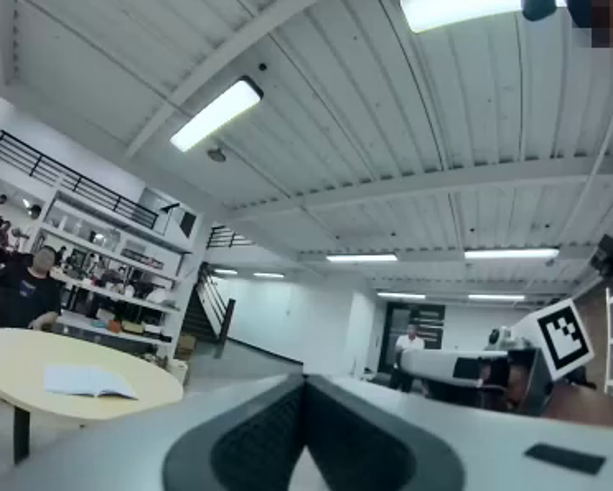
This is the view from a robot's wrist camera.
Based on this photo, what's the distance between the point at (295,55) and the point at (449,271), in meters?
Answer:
roughly 4.75m
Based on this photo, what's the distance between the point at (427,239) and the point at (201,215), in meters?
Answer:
roughly 3.59m
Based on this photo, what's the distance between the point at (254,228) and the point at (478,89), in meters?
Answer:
roughly 4.01m
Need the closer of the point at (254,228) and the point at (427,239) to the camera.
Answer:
the point at (427,239)
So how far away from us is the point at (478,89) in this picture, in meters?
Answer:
roughly 1.38m
